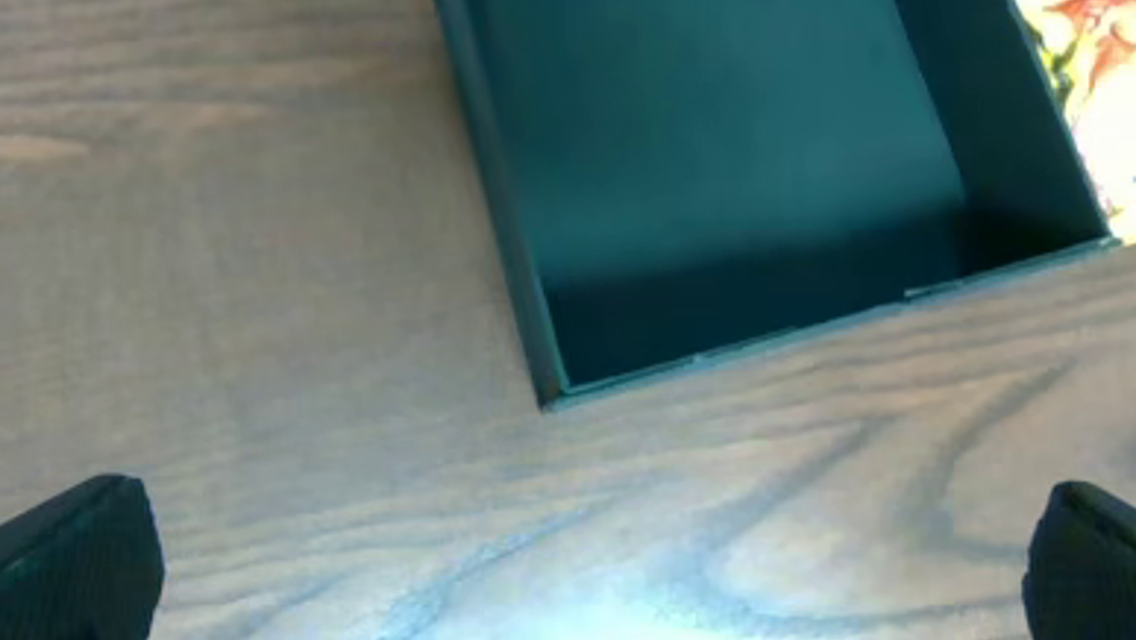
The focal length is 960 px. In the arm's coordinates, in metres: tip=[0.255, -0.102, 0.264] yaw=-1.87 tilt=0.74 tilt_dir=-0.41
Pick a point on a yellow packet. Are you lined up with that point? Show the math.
Yellow packet: at (1090, 13)
Spot straight below the gripper: (508, 487)
Error right in the image ≈ 0.241 m
Error up in the image ≈ 0.195 m
Image right, in the arm's axes = (cos(yaw), sin(yaw)) = (cos(-1.87), sin(-1.87)) = (-0.295, -0.956)
Image up, in the arm's axes = (-sin(yaw), cos(yaw)) = (0.956, -0.295)
Move = error right × image right + error up × image up = 0.241 × (-0.295, -0.956) + 0.195 × (0.956, -0.295) = (0.115, -0.288) m
Target = tip + move = (0.255, -0.102) + (0.115, -0.288) = (0.370, -0.390) m
Distance to move = √(0.115² + (-0.288)²) = 0.310 m
Lined up (within 0.02 m)? 0.310 ≥ 0.02, so no
